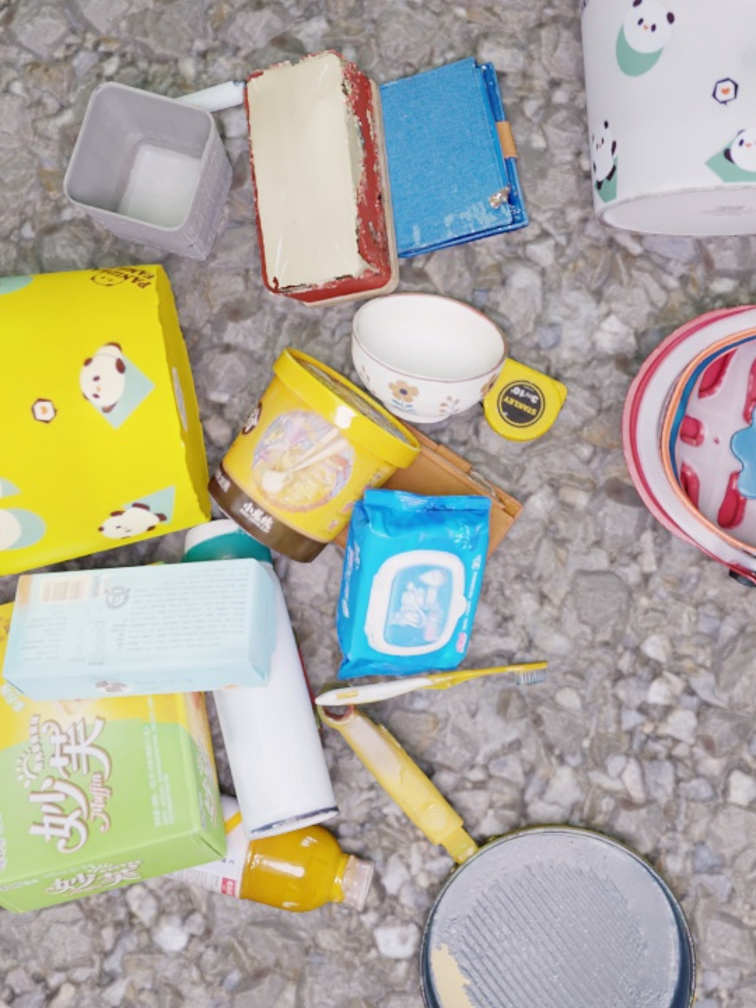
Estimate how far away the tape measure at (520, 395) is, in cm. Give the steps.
Endpoints: (538, 370), (504, 438)
Actual size ≈ 5.7 cm
Size in pixels = √((538 − 504)² + (438 − 370)²) = 76 px
Focal length ≈ 1280 px
Depth = focal length × actual size ÷ size in pixels = 1280 × 5.7 ÷ 76 = 96.0 cm
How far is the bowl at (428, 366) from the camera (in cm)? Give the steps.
Endpoints: (350, 352), (507, 352)
Actual size ≈ 11.4 cm
Size in pixels = 507 − 350 = 157 px
Depth = focal length × actual size ÷ size in pixels = 1280 × 11.4 ÷ 157 = 92.9 cm
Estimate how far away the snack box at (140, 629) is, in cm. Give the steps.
Endpoints: (7, 639), (277, 622)
Actual size ≈ 18.0 cm
Size in pixels = √((277 − 7)² + (639 − 622)²) = 271 px
Depth = focal length × actual size ÷ size in pixels = 1280 × 18.0 ÷ 271 = 85.0 cm
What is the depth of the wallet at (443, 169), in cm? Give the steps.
Endpoints: (434, 68), (462, 243)
Actual size ≈ 13.4 cm
Size in pixels = √((462 − 434)² + (243 − 68)²) = 177 px
Depth = focal length × actual size ÷ size in pixels = 1280 × 13.4 ÷ 177 = 96.9 cm
